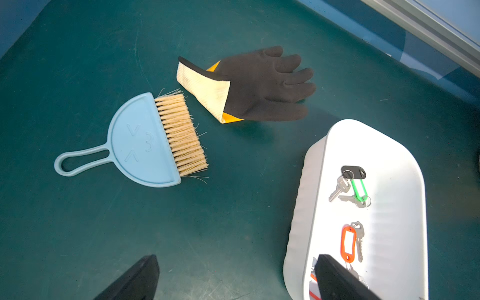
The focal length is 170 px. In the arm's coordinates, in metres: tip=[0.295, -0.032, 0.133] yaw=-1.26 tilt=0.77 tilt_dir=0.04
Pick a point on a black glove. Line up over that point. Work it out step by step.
Black glove: pixel (250, 86)
Spot straight below the gripper: (212, 229)
Gap right in the picture ~ 0.046 m
Gap up in the picture ~ 0.184 m
Picture right, in the arm's axes = (cos(yaw), sin(yaw)) = (cos(-1.26), sin(-1.26)) = (0.306, -0.952)
Picture up, in the arm's axes = (-sin(yaw), cos(yaw)) = (0.952, 0.306)
Move = gap right * picture right + gap up * picture up = 0.046 * (0.306, -0.952) + 0.184 * (0.952, 0.306) = (0.189, 0.013) m
Target = tip + move = (0.295, -0.032) + (0.189, 0.013) = (0.484, -0.019) m
Length of the move = sqrt(0.189**2 + 0.013**2) = 0.189 m
Lined up already (within 0.02 m)? 0.189 >= 0.02, so no
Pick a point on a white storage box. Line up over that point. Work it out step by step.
White storage box: pixel (392, 269)
Spot straight below the gripper: (212, 229)
Gap right in the picture ~ 0.235 m
Gap up in the picture ~ -0.049 m
Picture right, in the arm's axes = (cos(yaw), sin(yaw)) = (cos(-1.26), sin(-1.26)) = (0.306, -0.952)
Picture up, in the arm's axes = (-sin(yaw), cos(yaw)) = (0.952, 0.306)
Move = gap right * picture right + gap up * picture up = 0.235 * (0.306, -0.952) + (-0.049) * (0.952, 0.306) = (0.025, -0.239) m
Target = tip + move = (0.295, -0.032) + (0.025, -0.239) = (0.320, -0.271) m
Length of the move = sqrt(0.025**2 + (-0.239)**2) = 0.240 m
Lined up already (within 0.02 m)? 0.240 >= 0.02, so no
